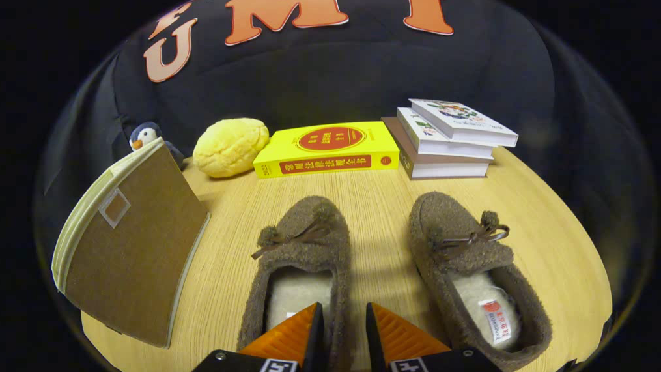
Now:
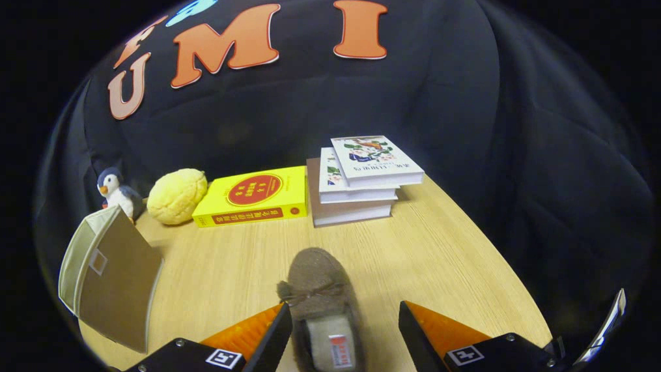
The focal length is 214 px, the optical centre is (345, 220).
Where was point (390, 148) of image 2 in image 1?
[474, 112]
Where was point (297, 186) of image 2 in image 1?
[384, 136]
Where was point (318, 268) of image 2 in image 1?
[457, 212]
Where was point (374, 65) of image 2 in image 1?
[443, 40]
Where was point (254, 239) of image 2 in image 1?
[338, 190]
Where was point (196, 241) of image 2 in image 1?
[256, 193]
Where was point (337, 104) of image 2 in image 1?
[411, 68]
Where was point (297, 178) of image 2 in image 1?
[381, 131]
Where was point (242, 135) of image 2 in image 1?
[308, 91]
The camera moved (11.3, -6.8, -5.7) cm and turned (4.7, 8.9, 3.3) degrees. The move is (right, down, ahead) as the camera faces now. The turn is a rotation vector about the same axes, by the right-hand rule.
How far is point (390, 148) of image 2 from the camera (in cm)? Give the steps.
In image 1: (474, 112)
Lens distortion: too large to triangulate
Depth by eye ~ 50.2 cm
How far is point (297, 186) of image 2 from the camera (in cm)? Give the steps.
In image 1: (384, 136)
Lens distortion: too large to triangulate
Depth by eye ~ 47.5 cm
